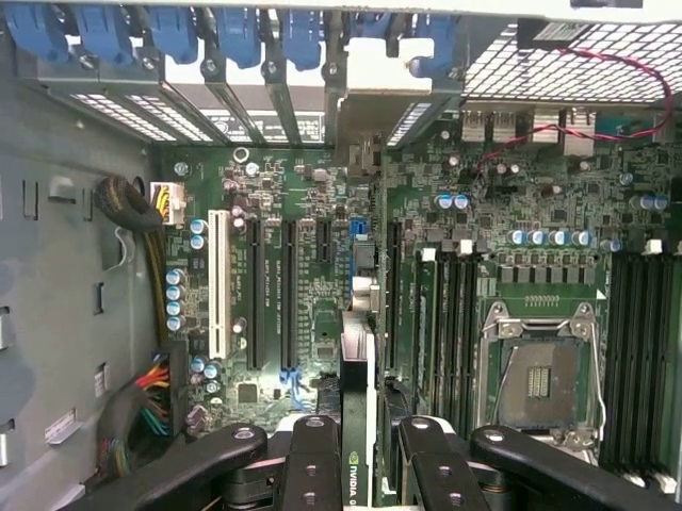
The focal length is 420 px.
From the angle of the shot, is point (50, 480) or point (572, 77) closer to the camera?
point (50, 480)

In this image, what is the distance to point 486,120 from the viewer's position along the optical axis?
0.792 feet

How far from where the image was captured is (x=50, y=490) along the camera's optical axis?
0.522ft

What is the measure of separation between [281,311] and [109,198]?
0.371ft

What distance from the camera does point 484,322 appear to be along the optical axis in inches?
10.21

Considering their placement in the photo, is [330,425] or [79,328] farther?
[79,328]

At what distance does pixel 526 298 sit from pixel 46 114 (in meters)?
0.261

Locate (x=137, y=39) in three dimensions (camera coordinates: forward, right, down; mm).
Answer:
(135, -66, -72)

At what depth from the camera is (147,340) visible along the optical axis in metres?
0.243

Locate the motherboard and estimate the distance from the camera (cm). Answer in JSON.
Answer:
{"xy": [321, 213], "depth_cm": 25.2}

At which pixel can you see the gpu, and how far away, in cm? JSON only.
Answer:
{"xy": [357, 427], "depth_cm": 12.8}

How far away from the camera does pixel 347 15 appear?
0.421ft

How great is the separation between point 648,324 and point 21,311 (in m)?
0.329

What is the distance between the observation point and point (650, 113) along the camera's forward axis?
22.9 centimetres

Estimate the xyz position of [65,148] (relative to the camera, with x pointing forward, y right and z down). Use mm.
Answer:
(166, -110, -45)

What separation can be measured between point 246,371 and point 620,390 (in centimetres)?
23.7

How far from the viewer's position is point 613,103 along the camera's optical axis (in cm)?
21.8

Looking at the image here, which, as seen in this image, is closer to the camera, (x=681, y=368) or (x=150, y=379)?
(x=150, y=379)

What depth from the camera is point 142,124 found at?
19.6 centimetres
